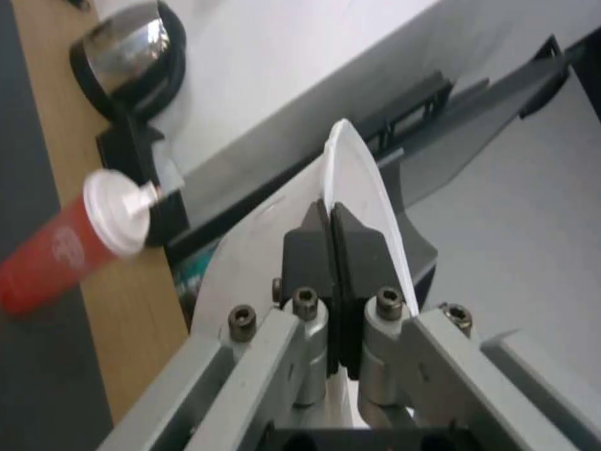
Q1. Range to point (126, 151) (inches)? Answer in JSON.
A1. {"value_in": 26.6}

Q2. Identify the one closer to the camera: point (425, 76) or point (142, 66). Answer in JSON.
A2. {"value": "point (142, 66)"}

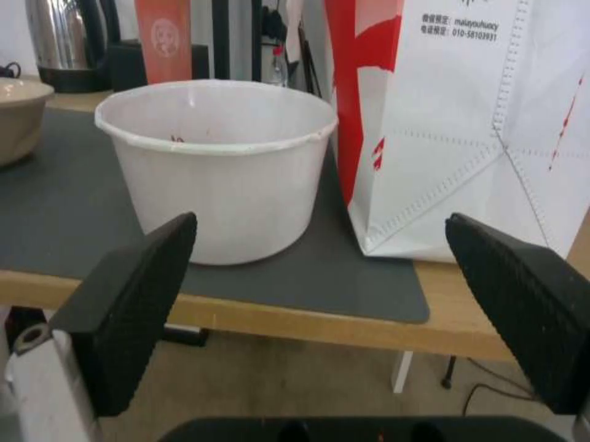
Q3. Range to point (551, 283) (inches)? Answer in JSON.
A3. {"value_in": 3.0}

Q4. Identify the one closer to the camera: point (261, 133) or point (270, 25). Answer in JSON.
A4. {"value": "point (261, 133)"}

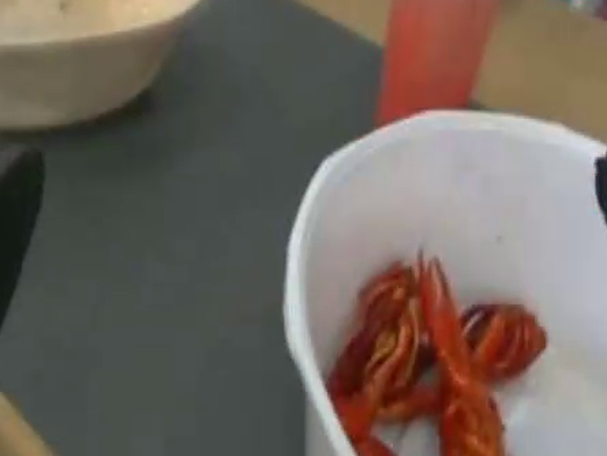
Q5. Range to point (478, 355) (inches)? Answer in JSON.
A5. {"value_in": 13.5}

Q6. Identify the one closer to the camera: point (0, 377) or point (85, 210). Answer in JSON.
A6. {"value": "point (0, 377)"}

